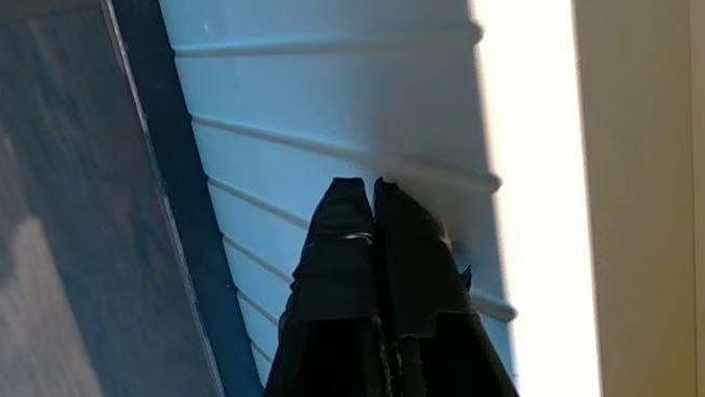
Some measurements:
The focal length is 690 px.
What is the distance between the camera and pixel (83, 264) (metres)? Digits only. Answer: 0.467
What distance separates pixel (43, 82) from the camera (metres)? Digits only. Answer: 0.434
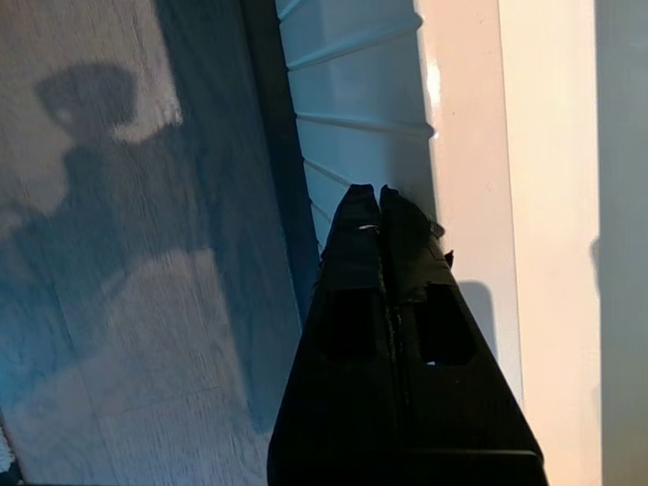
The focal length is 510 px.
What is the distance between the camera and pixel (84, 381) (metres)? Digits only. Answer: 0.512
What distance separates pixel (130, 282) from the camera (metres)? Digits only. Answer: 0.497
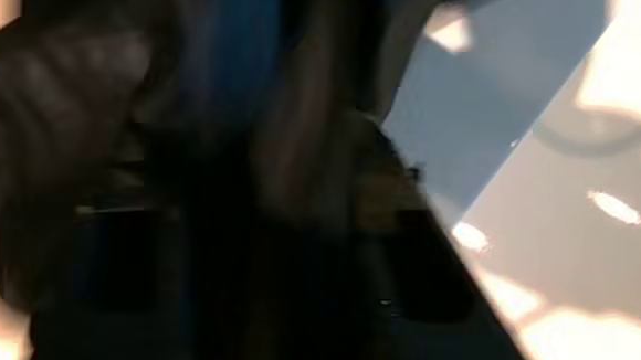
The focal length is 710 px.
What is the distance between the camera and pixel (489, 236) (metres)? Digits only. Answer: 0.361
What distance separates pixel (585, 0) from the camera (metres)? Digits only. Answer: 0.205
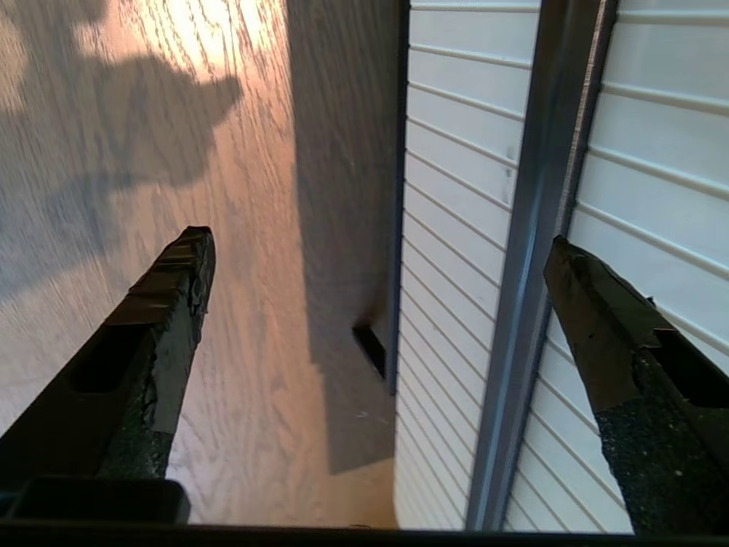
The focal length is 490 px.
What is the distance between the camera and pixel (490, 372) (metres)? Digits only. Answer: 0.239
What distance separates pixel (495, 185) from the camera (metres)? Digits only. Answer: 0.236
